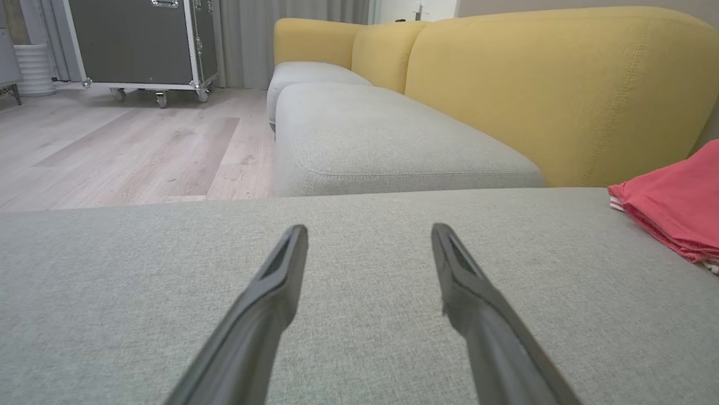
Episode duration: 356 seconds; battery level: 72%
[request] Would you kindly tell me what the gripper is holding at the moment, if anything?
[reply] The gripper's fingers are open and there is nothing held between them.
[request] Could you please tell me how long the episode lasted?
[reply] The episode lasted 356 seconds.
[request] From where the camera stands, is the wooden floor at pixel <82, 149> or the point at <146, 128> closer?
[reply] Comparing how far the wooden floor at pixel <82, 149> and the point at <146, 128> are from the camera, the nearer is the wooden floor at pixel <82, 149>.
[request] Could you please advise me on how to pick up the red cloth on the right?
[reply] Gently pinch a fold of the fabric between the fingers and lift it slowly so it doesn't drag.
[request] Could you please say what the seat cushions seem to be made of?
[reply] Woven fabric upholstery
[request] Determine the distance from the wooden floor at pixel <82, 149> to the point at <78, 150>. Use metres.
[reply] The straight-line distance between the wooden floor at pixel <82, 149> and the point at <78, 150> is 0.02 metres.
